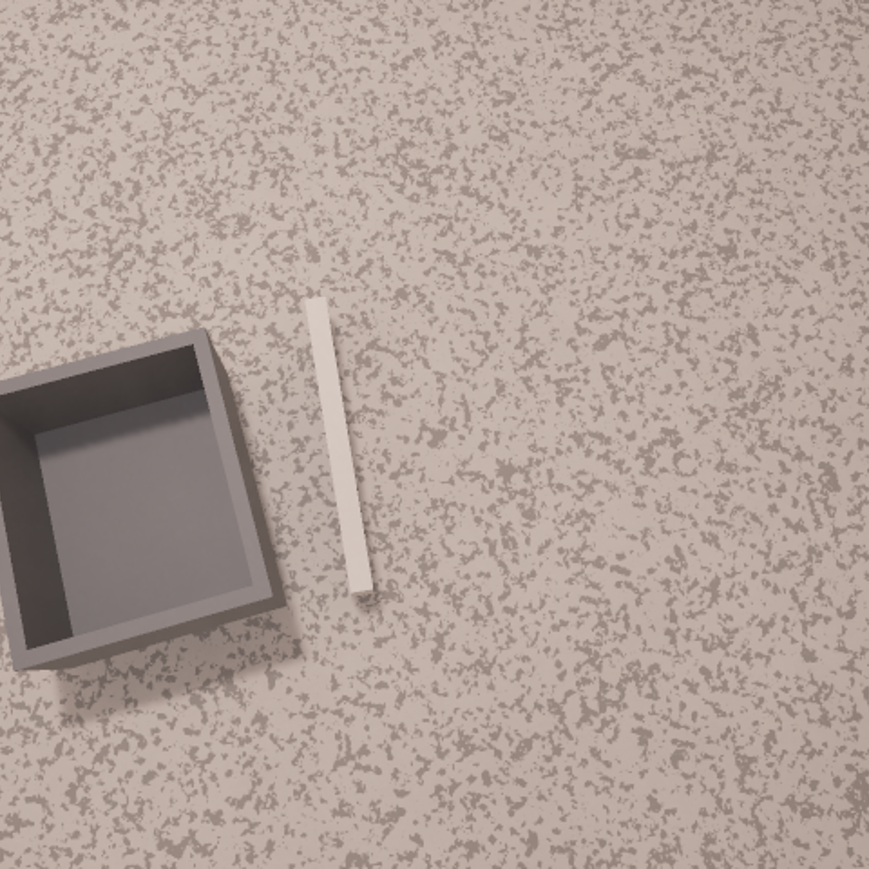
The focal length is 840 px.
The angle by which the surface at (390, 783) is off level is 0 degrees.
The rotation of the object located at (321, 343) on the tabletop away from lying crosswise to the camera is 80 degrees.
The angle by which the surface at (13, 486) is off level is 90 degrees.
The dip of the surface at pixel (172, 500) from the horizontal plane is 0 degrees.
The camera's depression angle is 75 degrees.
